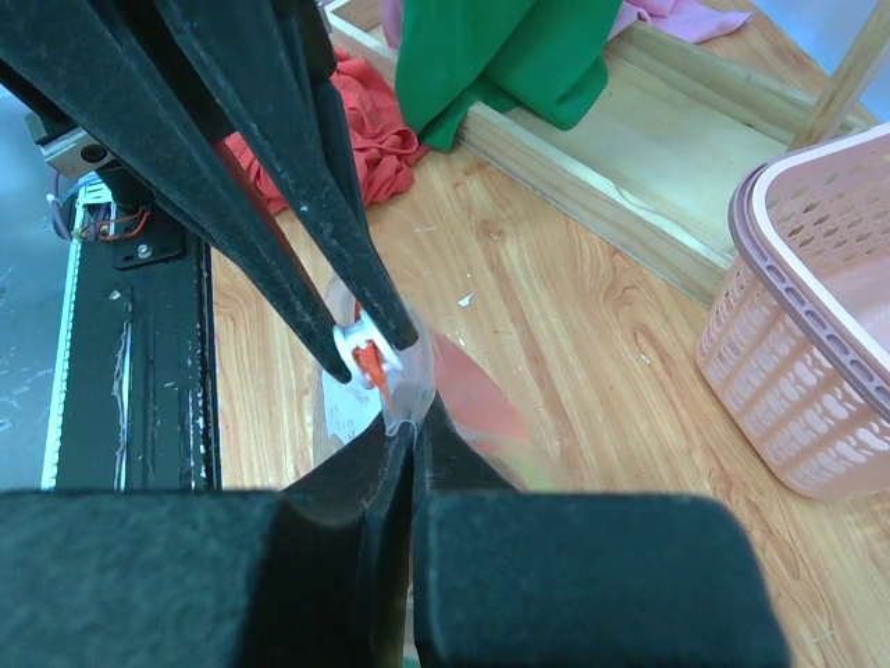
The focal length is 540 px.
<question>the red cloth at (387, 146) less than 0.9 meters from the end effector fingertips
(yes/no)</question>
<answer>Yes.</answer>
